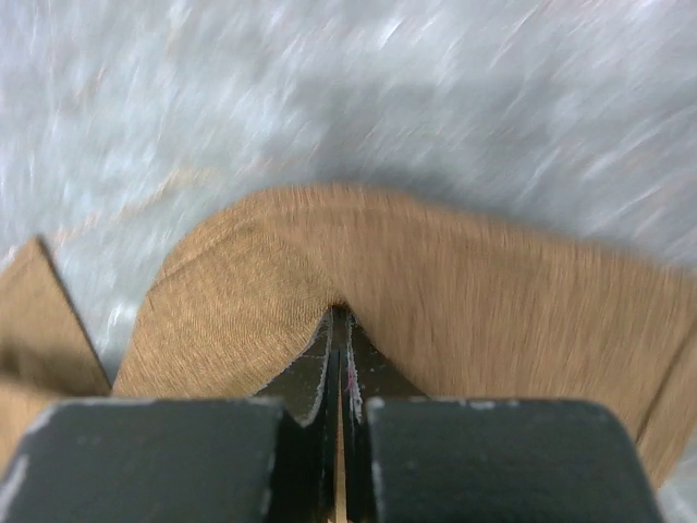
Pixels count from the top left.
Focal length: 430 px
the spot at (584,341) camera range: 4.7 inches.
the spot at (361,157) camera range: 5.6 inches.
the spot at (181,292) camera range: 6.9 inches.
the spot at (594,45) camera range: 4.4 inches.
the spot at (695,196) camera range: 4.2 inches.
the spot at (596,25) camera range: 4.3 inches.
